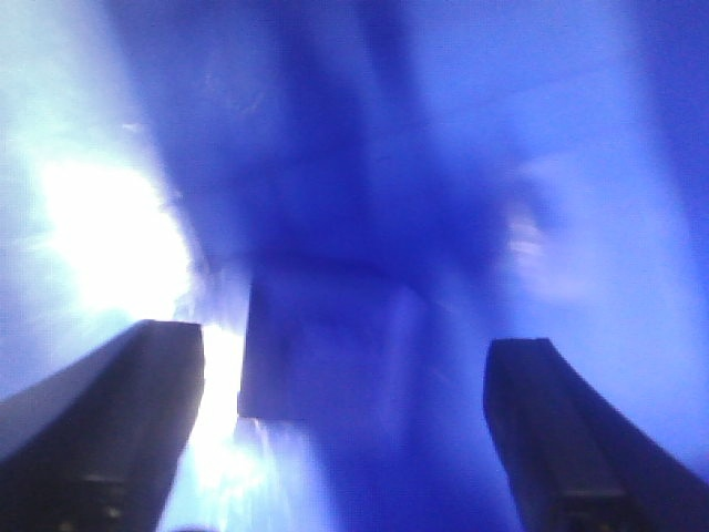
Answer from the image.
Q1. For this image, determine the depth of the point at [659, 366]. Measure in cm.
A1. Close to 22.0 centimetres.

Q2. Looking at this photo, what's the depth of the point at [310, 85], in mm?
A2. I'd estimate 207 millimetres.

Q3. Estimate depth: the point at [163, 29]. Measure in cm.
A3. Depth: 20.2 centimetres.

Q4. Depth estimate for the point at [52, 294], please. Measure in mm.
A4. Estimated at 200 millimetres.

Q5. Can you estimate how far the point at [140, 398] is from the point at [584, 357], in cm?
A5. Somewhere around 19.2 centimetres.

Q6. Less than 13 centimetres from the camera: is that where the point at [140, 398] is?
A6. yes

